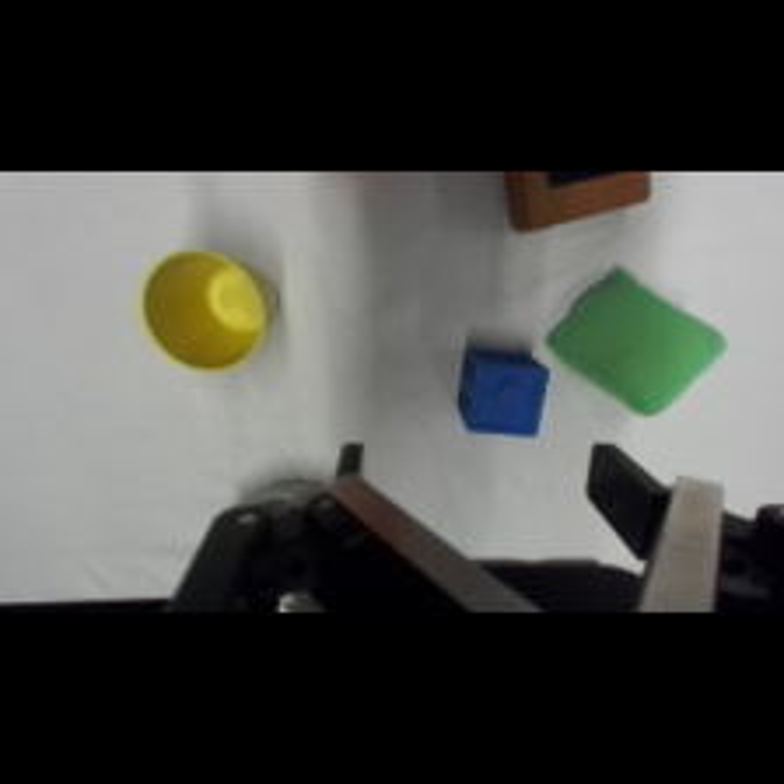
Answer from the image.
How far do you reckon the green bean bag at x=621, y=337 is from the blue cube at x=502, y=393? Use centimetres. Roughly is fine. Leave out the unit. 10
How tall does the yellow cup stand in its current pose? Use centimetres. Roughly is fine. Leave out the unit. 7
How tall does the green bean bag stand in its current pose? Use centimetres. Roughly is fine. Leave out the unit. 6
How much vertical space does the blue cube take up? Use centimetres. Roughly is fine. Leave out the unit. 5
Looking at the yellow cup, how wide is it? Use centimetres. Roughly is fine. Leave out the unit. 9
